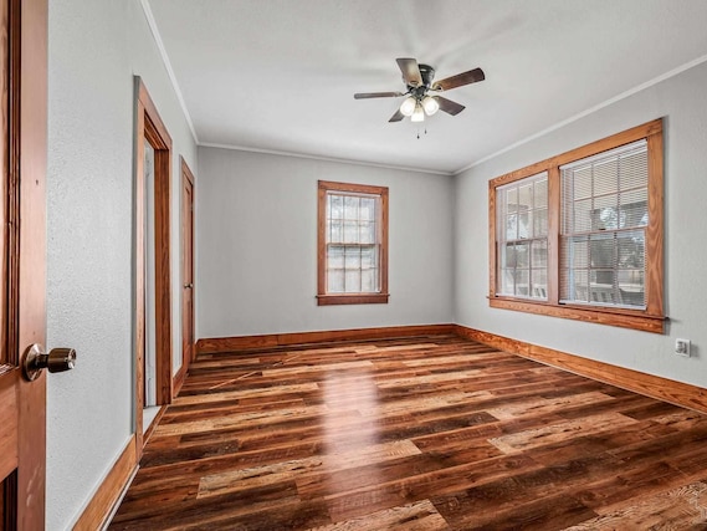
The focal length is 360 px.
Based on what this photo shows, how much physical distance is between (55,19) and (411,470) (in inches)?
94.5

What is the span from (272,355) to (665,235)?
13.4 feet

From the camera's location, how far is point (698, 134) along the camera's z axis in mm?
2696

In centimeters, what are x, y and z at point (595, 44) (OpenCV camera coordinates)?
(170, -155, 248)

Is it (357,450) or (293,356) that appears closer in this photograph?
(357,450)

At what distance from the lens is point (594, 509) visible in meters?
1.60

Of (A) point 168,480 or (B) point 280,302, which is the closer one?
(A) point 168,480

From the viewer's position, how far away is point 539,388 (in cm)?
318

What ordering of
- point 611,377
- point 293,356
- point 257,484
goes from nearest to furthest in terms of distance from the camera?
1. point 257,484
2. point 611,377
3. point 293,356

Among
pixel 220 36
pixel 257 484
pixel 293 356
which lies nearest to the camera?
pixel 257 484

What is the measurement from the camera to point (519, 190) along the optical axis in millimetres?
4533

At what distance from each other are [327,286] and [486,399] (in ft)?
9.19

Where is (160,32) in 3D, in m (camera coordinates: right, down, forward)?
(-1.29, -1.56, 2.45)

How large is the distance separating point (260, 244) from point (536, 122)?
359cm

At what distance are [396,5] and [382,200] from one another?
332cm

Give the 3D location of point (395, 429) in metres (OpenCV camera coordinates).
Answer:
(0.29, 1.10, 2.40)

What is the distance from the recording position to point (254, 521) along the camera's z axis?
1.56 meters

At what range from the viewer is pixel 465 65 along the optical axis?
2.77 meters

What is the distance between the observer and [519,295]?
4529 mm

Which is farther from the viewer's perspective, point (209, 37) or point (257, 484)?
point (209, 37)

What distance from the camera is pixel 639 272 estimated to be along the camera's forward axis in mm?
3134

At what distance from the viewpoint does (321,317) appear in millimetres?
5074

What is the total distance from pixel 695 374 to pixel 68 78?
415 centimetres
